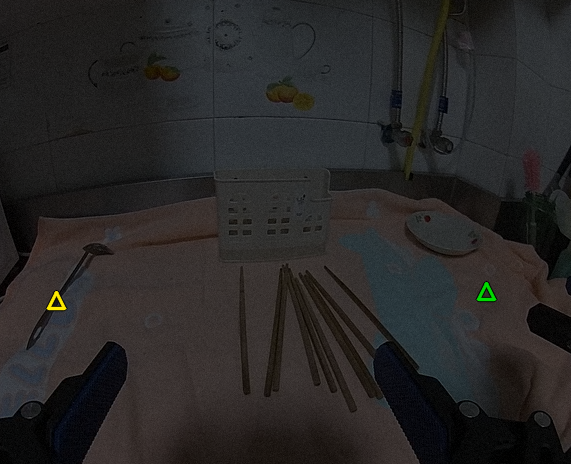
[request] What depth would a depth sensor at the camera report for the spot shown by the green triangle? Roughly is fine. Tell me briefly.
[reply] Somewhere near 46 cm.
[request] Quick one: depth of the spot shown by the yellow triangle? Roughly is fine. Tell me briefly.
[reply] Looks like 35 cm.
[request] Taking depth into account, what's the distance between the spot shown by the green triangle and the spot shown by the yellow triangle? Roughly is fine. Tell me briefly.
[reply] approx 71 cm
